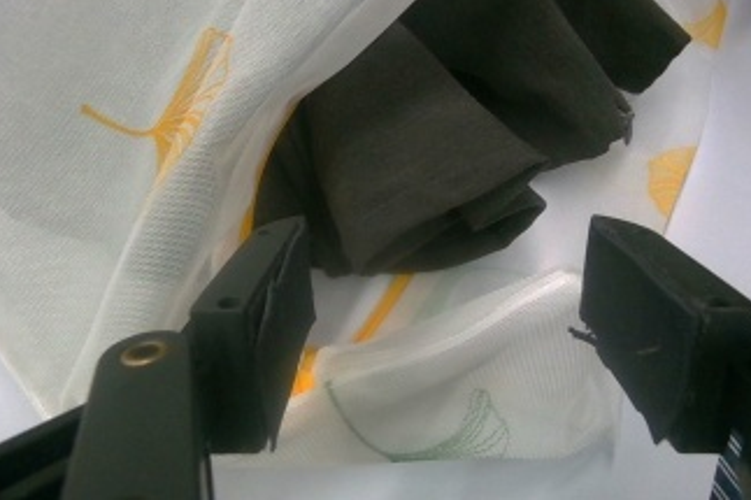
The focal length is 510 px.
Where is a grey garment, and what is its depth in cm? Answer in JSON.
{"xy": [403, 168], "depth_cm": 17.0}
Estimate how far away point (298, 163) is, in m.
0.19
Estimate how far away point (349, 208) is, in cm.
17.0
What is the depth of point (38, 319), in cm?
18.0
